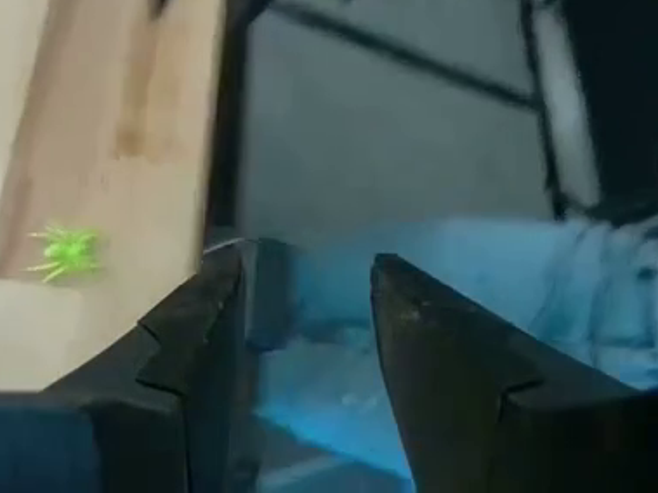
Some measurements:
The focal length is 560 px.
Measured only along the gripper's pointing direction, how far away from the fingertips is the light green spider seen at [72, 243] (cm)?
13.9 cm.
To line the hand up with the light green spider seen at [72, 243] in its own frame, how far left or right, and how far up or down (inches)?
3.9 in left / 2.3 in down.
